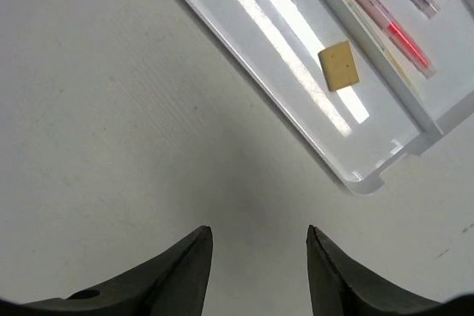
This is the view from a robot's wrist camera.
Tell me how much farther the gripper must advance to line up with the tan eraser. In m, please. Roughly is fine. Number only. 0.16
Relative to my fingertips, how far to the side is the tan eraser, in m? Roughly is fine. right: 0.05
